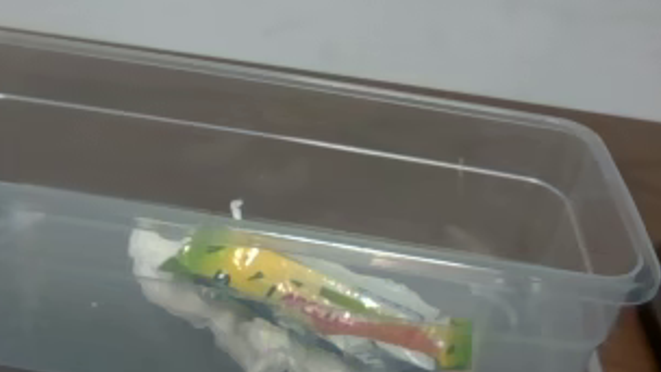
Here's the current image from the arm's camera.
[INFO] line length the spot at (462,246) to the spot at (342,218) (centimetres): 7
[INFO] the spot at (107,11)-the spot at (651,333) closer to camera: spot at (651,333)
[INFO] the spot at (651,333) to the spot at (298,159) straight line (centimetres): 21
